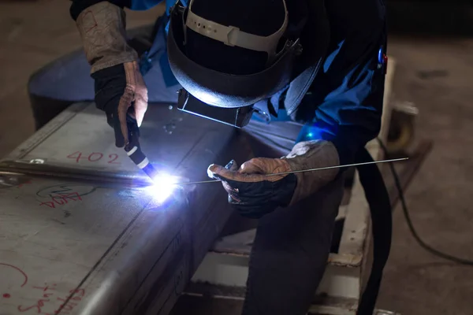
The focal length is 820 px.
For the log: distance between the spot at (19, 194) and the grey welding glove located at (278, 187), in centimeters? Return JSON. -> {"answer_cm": 49.7}
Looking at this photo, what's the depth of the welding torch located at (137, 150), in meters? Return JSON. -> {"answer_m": 1.643}
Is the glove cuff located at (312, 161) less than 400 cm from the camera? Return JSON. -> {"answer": true}
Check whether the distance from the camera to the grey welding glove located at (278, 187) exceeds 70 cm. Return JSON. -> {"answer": true}
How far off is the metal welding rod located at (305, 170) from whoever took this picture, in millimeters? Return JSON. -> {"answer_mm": 1559}
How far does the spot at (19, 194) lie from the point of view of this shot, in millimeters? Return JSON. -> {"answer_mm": 1570}
